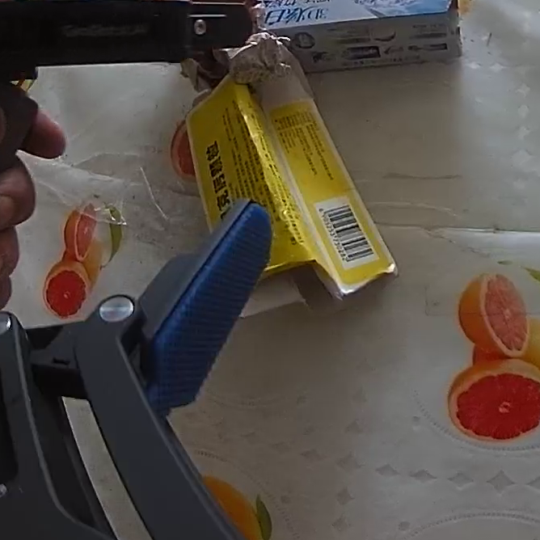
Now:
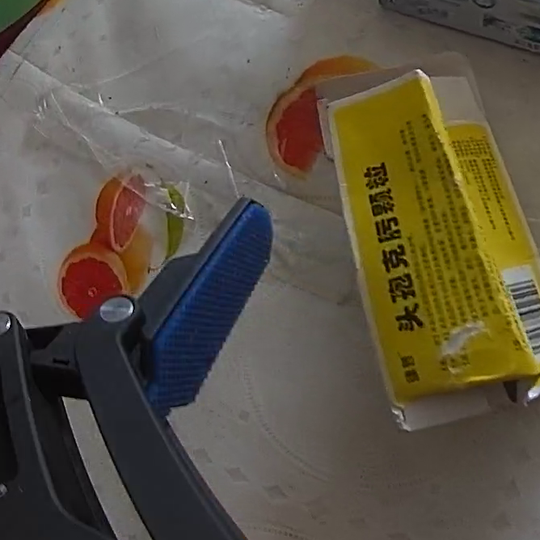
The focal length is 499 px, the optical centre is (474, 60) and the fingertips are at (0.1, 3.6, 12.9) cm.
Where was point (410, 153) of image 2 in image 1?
[228, 129]
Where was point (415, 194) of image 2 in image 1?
[232, 154]
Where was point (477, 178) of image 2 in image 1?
[302, 141]
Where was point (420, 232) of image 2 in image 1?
[235, 178]
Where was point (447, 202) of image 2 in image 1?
[247, 153]
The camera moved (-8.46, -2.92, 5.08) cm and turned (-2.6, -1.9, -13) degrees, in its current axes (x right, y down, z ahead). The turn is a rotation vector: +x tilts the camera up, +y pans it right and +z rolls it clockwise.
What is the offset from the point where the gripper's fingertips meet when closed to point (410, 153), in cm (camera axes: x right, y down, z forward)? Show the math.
Match in image 1: (228, 129)
Lens distortion: too large to triangulate
Depth by eye ≈ 15.9 cm
Right of the camera = (x - centre x) × depth / focal length = (410 - 474) × 15.9 / 499 = -2.0 cm
Down from the camera = (y - centre y) × depth / focal length = (153 - 60) × 15.9 / 499 = 3.0 cm
Offset = (right, down, depth) - fingertips = (-2.0, 3.0, 15.9) - (0.1, 3.6, 12.9) = (-2.1, -0.6, 3.0) cm
Would the fingertips close on that exact spot? no
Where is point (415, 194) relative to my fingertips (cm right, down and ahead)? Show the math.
Match in image 1: (232, 154)
Lens distortion: too large to triangulate
Depth by eye ≈ 15.1 cm
Right of the camera = (x - centre x) × depth / focal length = (415 - 474) × 15.1 / 499 = -1.8 cm
Down from the camera = (y - centre y) × depth / focal length = (194 - 60) × 15.1 / 499 = 4.1 cm
Offset = (right, down, depth) - fingertips = (-1.8, 4.1, 15.1) - (0.1, 3.6, 12.9) = (-1.9, 0.5, 2.2) cm
Would the fingertips close on that exact spot? no
